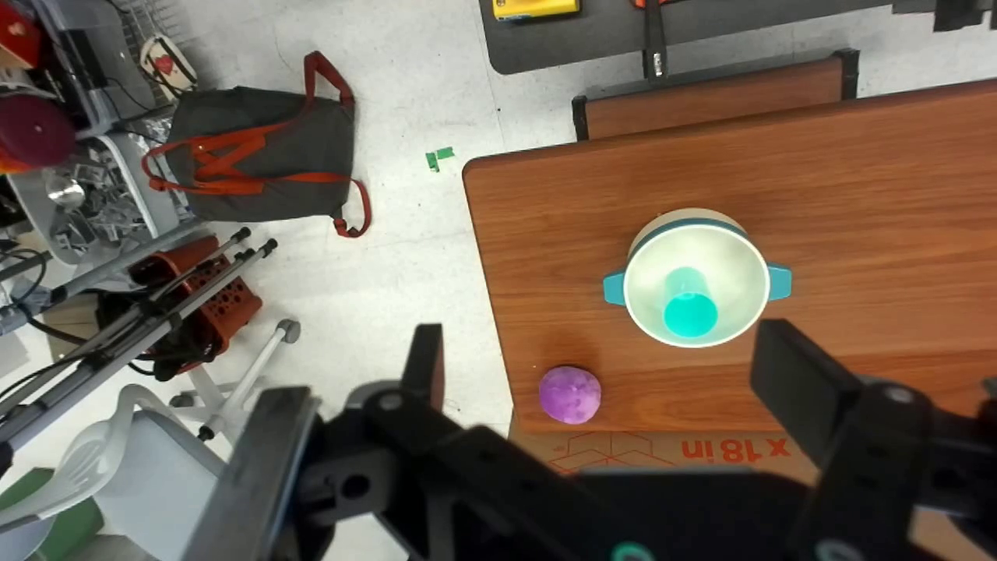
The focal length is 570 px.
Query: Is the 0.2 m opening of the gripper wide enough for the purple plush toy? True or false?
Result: true
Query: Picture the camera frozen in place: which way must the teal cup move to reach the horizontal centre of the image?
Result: left
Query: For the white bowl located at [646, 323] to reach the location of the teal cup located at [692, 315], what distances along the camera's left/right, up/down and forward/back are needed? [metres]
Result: right 0.034 m, then up 0.010 m, then back 0.027 m
